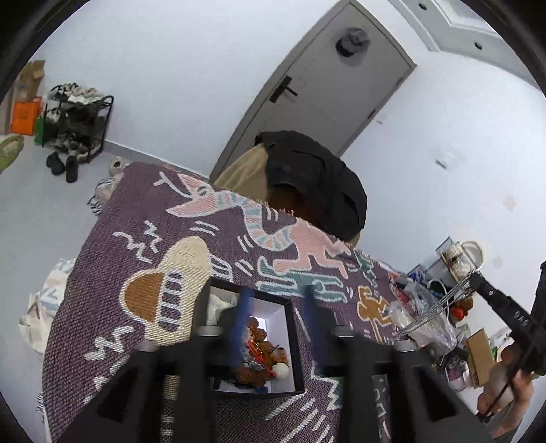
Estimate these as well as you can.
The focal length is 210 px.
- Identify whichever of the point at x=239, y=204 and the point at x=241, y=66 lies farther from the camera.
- the point at x=241, y=66
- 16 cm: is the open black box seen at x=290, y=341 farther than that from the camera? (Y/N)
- Y
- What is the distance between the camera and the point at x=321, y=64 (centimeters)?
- 110.2 cm
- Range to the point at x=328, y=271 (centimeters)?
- 45.8 cm
